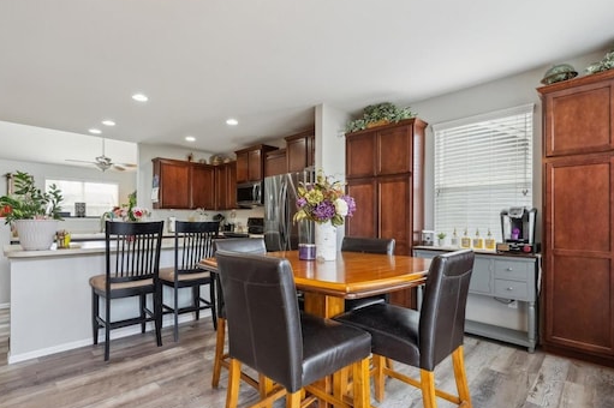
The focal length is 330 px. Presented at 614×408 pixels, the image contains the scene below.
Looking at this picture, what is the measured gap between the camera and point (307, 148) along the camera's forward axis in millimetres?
4575

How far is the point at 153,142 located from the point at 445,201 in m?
4.72

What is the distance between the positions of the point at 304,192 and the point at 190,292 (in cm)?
213

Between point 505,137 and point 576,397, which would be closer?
point 576,397

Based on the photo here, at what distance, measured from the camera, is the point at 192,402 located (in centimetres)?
190

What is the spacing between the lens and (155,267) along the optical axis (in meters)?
2.66

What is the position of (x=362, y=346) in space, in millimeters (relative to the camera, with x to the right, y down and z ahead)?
(237, 631, 1441)

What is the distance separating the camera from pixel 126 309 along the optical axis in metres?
2.99

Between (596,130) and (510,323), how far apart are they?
1.82 meters

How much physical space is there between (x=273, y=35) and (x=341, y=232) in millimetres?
2375

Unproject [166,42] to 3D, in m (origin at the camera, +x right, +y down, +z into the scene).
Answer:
(-1.09, -1.23, 2.46)

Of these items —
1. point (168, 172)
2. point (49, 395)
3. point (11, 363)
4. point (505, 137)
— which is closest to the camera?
point (49, 395)

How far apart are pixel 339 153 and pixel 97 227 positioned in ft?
23.1

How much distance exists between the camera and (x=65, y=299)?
2605mm

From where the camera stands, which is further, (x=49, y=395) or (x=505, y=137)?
(x=505, y=137)

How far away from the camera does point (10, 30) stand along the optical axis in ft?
7.12

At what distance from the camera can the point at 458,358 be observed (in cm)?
164

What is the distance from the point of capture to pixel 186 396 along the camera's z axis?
1.96 meters

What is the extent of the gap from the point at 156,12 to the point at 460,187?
3215 millimetres

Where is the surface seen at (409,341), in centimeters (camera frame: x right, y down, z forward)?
(44, 60, 145)

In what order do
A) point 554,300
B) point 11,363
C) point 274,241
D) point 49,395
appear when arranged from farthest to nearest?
point 274,241
point 554,300
point 11,363
point 49,395

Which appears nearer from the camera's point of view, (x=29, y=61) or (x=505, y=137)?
(x=29, y=61)

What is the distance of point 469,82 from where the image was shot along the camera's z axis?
11.3 ft
